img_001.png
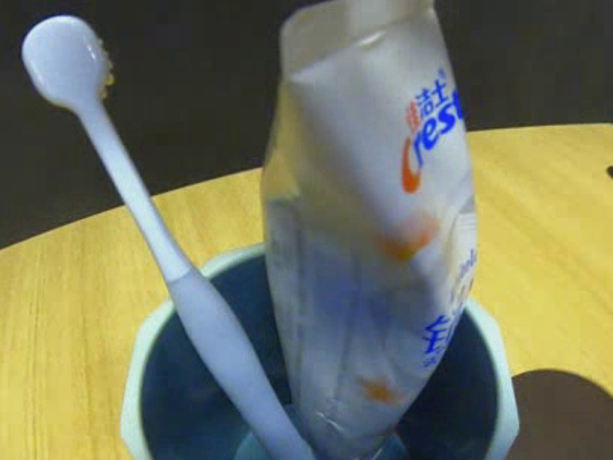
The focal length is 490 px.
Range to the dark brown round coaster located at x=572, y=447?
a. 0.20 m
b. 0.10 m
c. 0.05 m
a. 0.20 m
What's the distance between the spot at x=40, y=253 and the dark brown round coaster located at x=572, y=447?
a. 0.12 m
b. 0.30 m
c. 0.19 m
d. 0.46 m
d. 0.46 m
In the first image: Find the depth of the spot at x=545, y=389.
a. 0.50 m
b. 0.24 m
b. 0.24 m
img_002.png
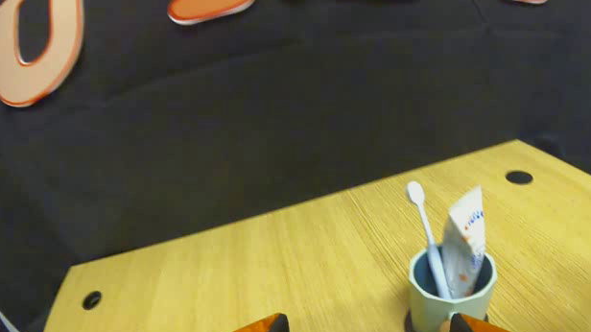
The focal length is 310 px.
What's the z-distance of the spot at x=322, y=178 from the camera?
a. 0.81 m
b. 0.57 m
b. 0.57 m
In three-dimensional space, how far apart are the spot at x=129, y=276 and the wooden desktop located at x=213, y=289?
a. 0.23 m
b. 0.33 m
a. 0.23 m
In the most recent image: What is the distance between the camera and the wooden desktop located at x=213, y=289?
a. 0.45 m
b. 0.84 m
a. 0.45 m
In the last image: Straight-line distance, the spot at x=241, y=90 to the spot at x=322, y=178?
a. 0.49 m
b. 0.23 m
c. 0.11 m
b. 0.23 m
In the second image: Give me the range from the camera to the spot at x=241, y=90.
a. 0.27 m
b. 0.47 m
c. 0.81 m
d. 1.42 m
b. 0.47 m
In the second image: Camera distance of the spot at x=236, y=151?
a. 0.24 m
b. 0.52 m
b. 0.52 m
